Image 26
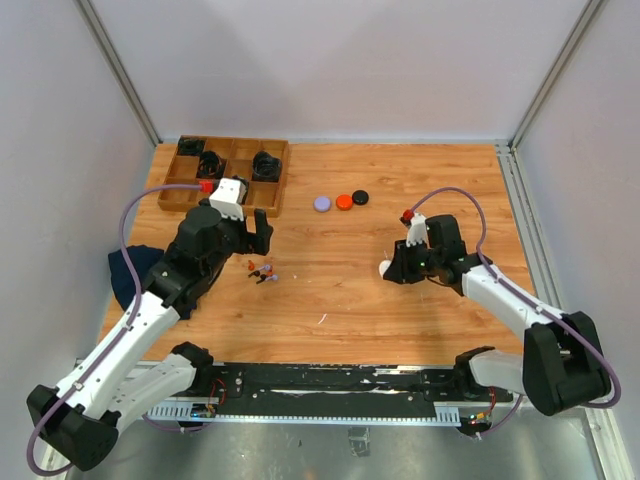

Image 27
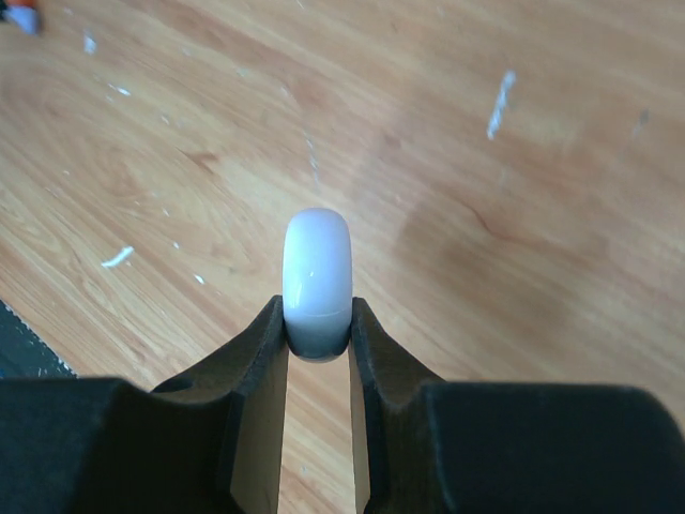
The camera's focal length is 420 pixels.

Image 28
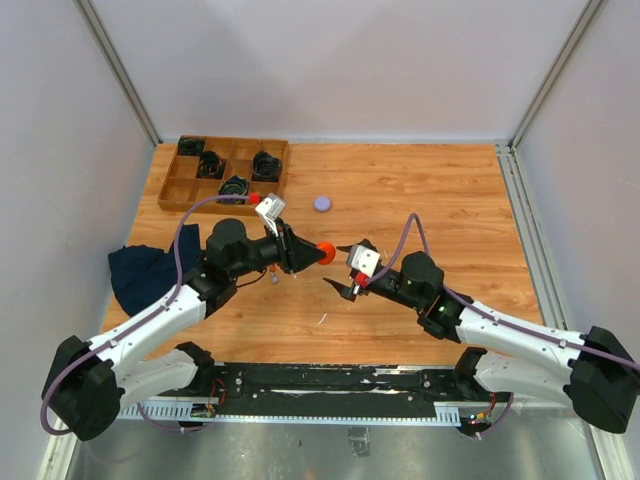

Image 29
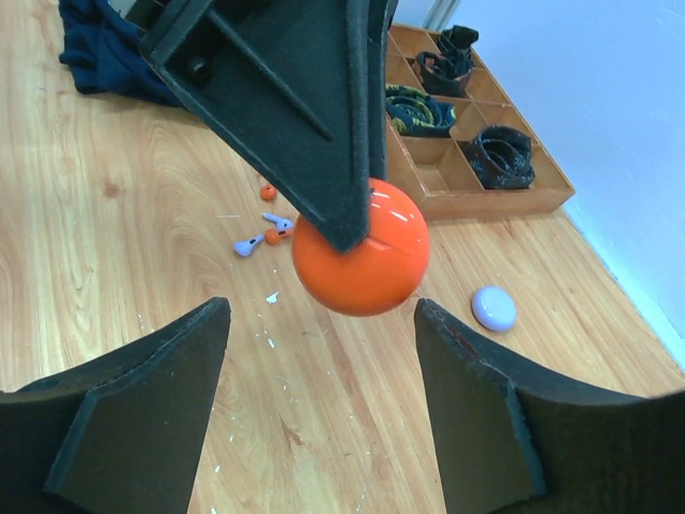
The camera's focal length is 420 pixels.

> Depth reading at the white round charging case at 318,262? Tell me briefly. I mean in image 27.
About 11.9 centimeters from the camera.
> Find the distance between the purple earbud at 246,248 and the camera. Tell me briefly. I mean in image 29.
That's 37.6 centimeters.
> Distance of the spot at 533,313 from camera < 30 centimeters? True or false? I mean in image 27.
True
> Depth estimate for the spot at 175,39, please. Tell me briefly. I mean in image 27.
23.4 centimeters from the camera.
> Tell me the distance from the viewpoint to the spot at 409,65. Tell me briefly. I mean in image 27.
18.3 centimeters from the camera.
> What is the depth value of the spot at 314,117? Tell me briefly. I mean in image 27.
20.5 centimeters or so.
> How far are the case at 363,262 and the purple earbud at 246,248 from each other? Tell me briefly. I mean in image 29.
Looks like 25.5 centimeters.
